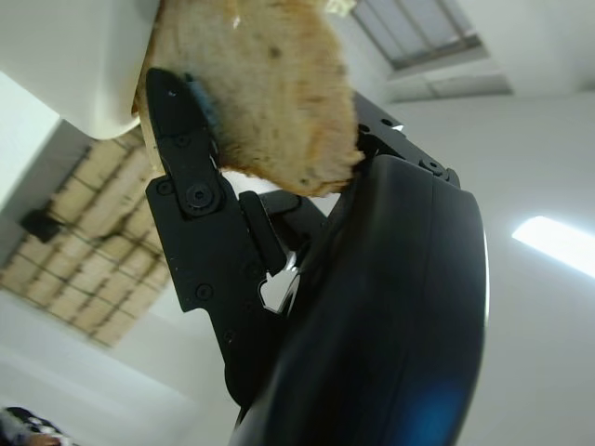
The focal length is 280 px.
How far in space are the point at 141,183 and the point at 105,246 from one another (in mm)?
926

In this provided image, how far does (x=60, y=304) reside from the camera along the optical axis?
324.3cm

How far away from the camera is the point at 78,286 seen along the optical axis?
3.170 metres

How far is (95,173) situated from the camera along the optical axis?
2.685 m

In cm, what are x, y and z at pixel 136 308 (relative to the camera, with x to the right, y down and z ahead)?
(-181.3, 105.9, 330.8)

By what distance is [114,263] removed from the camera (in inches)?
121.30

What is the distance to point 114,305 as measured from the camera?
3281 millimetres

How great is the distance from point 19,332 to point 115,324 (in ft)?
3.870

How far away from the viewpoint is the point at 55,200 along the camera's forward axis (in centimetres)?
268.5

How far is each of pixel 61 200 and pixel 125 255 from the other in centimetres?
85.0

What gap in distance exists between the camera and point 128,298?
325.5cm

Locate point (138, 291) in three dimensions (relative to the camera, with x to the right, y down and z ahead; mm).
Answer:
(-1747, 829, 3228)

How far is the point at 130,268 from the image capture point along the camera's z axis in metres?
3.151

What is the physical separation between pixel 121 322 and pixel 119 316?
3.76 inches

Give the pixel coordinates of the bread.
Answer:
(260, 93)
